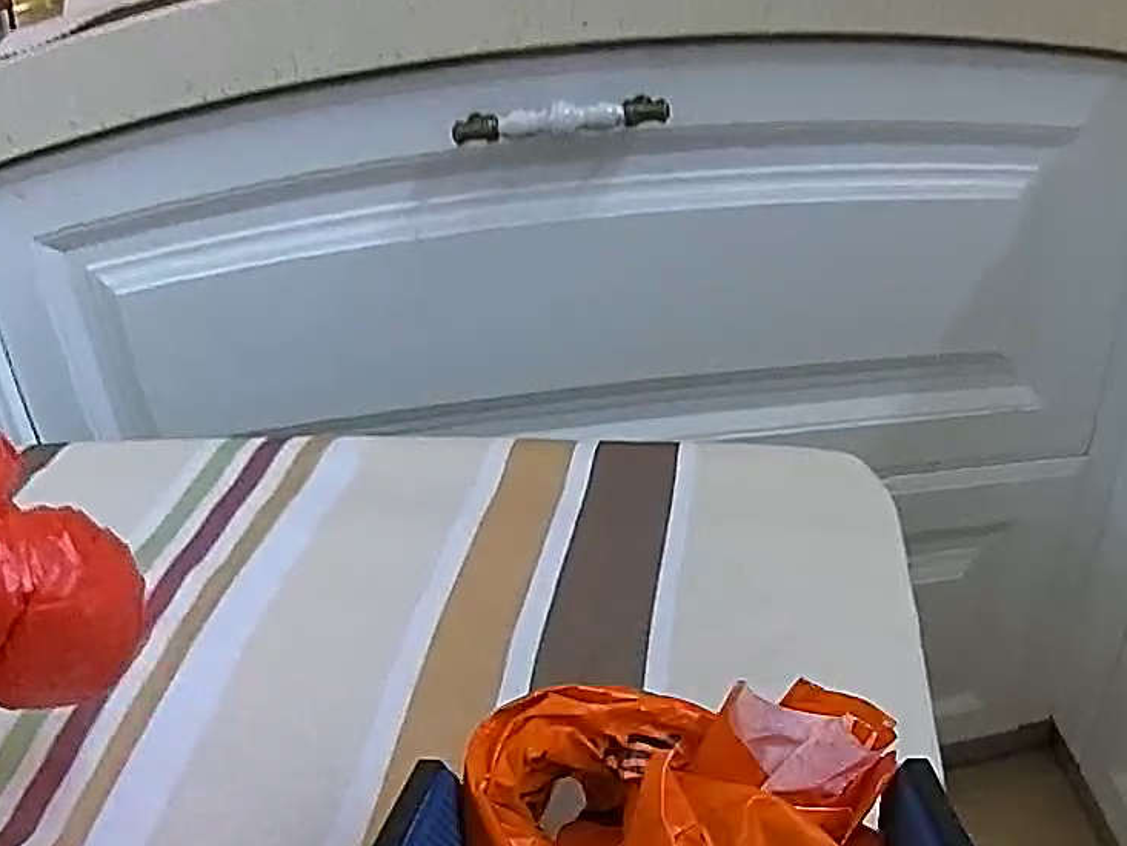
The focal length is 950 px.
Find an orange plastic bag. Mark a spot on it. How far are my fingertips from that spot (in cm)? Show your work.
Where the fingertips would meet: at (683, 808), depth ≈ 12.9 cm
Orange plastic bag: at (720, 834), depth ≈ 10.8 cm
Ahead = object depth − fingertip depth = 10.8 − 12.9 = -2.1 cm
Right of the fingertips ≈ 0.4 cm
Down from the fingertips ≈ -0.3 cm
Straight-line distance = √(ahead² + right² + down²) = √((-2.1)² + 0.4² + (-0.3)²) = 2.2 cm
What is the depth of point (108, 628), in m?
0.160
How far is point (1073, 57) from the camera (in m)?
0.501
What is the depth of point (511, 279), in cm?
54.4
